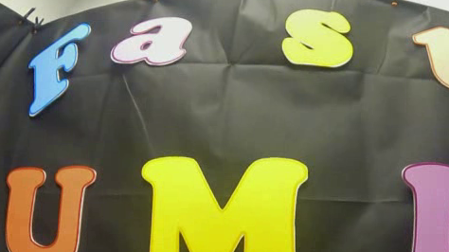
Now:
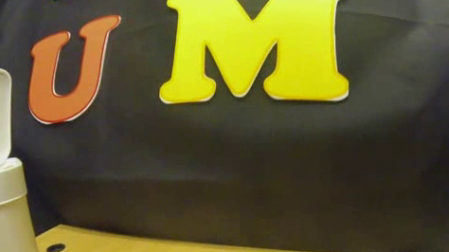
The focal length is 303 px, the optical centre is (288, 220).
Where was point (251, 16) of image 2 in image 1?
[220, 204]
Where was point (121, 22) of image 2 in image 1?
[97, 178]
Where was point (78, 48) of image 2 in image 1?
[54, 195]
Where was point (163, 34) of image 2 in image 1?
[139, 206]
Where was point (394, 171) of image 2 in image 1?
out of view
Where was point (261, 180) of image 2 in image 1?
out of view
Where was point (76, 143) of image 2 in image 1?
out of view
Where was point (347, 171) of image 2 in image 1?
out of view
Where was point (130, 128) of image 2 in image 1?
out of view
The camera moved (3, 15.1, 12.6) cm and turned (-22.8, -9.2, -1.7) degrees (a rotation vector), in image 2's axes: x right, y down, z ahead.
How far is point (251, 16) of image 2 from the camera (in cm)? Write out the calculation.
Match in image 1: (220, 204)
Lens distortion: too large to triangulate
Estimated depth ≈ 45.7 cm
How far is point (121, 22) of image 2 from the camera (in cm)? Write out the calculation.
Match in image 1: (97, 178)
Lens distortion: too large to triangulate
Estimated depth ≈ 46.5 cm
